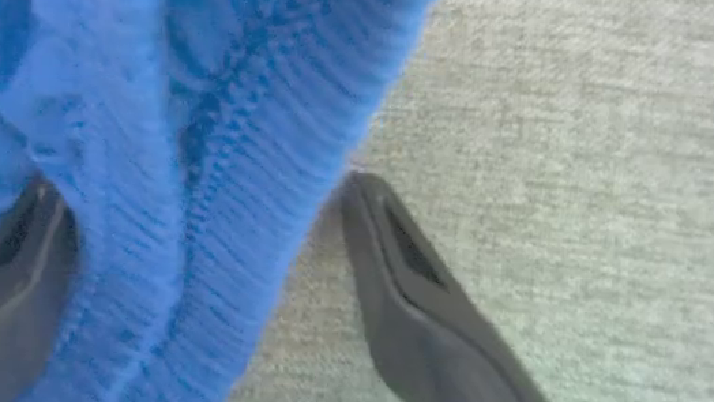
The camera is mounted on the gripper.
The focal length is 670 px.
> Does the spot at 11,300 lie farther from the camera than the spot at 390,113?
No
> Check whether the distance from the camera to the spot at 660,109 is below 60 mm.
No
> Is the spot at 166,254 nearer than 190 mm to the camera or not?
Yes
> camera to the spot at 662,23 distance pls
About 103 mm
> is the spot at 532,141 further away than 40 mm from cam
Yes
